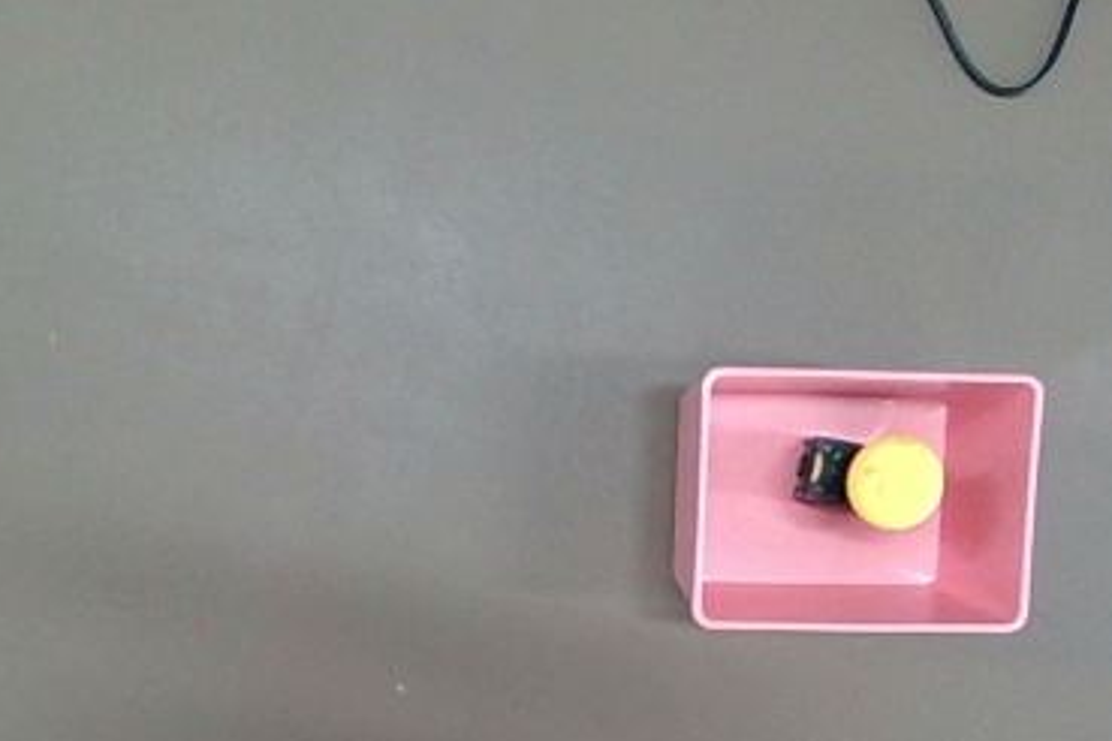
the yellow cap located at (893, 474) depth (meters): 0.469
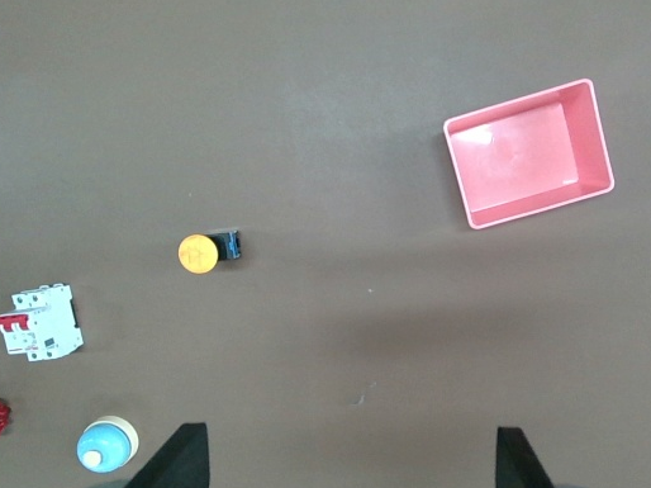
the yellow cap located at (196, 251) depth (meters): 0.483
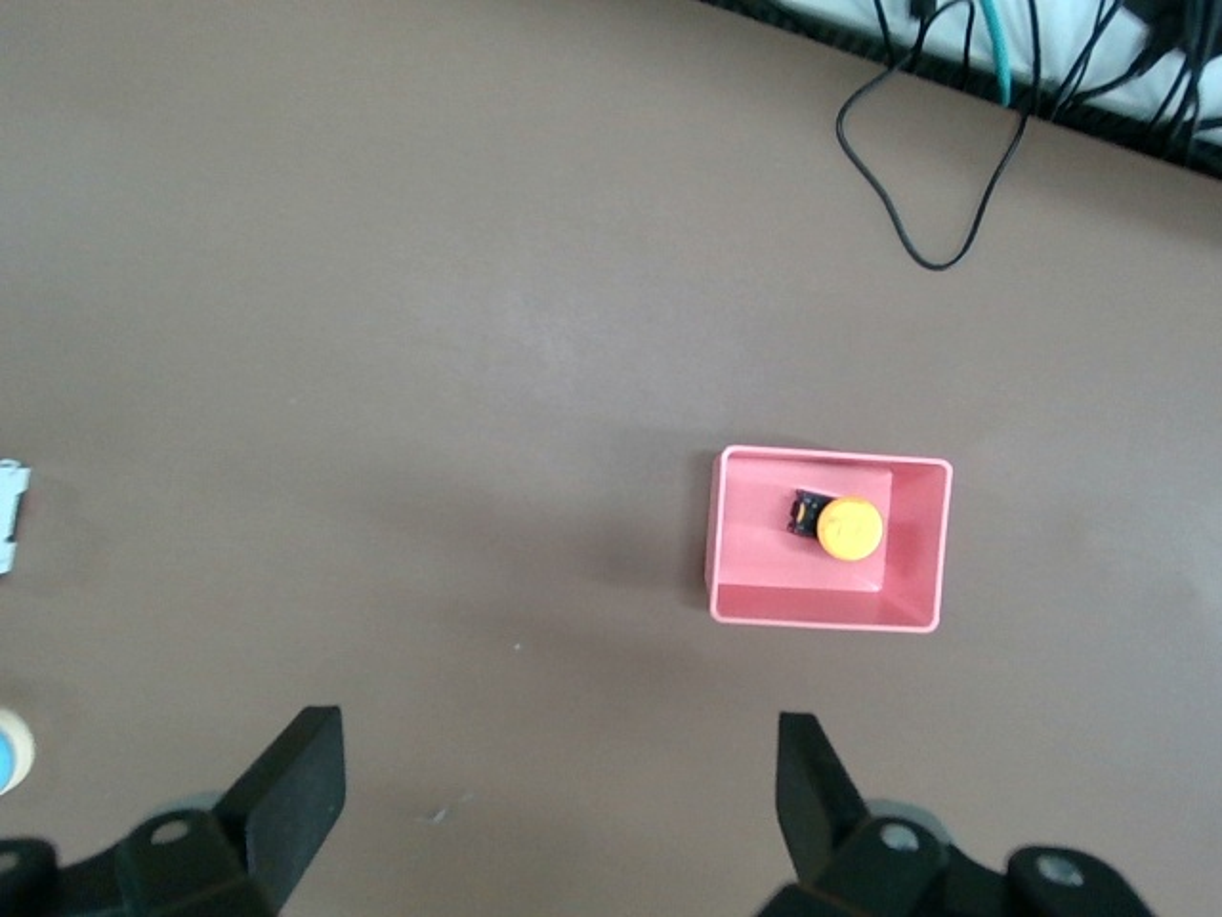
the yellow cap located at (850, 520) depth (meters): 0.438
